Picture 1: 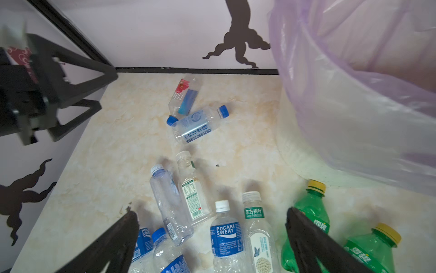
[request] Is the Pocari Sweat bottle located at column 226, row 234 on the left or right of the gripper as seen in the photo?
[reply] right
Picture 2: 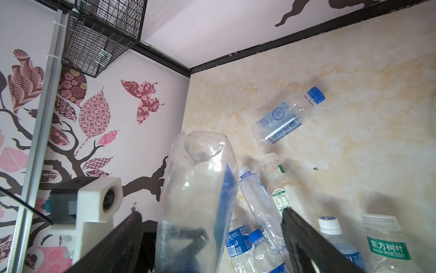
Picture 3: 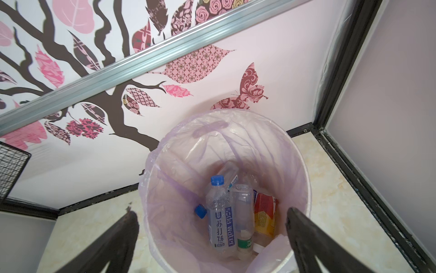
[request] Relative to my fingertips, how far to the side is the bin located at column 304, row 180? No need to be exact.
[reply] 13 centimeters to the right
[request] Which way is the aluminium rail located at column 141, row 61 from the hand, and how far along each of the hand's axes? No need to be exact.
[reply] 14 centimeters to the left, 6 centimeters up and 27 centimeters forward
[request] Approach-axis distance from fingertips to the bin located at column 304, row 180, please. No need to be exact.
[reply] 9 centimeters
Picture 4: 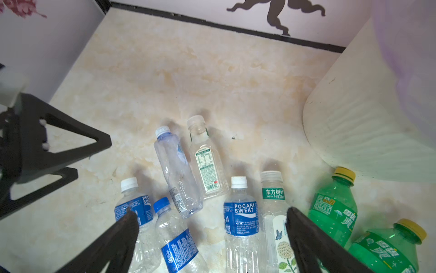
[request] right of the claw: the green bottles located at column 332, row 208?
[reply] yes
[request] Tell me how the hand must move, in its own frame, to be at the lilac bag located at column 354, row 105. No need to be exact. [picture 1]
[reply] 11 centimeters to the right, 5 centimeters up and 4 centimeters forward
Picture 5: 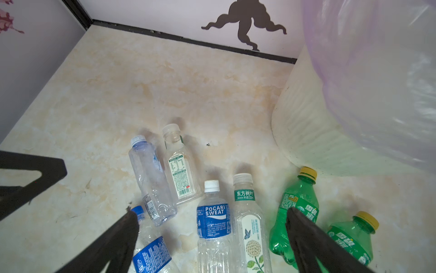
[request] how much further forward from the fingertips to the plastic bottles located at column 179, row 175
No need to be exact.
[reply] 17 centimeters
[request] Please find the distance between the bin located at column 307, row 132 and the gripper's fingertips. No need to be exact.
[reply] 22 centimeters
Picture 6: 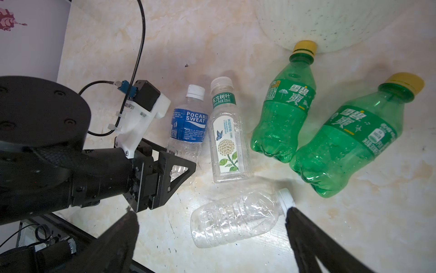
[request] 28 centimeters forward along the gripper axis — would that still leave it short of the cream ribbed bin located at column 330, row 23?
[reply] no
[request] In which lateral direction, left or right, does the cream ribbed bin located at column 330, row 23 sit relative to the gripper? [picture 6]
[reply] right
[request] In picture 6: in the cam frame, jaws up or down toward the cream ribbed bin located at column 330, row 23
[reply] up
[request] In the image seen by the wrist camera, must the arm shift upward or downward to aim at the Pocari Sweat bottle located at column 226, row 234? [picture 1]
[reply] down
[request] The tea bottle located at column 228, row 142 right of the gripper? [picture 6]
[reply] yes
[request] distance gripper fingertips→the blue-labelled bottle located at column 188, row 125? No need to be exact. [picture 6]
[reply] 16 centimeters
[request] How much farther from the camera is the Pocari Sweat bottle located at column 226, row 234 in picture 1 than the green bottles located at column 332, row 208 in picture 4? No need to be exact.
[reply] 4 centimeters
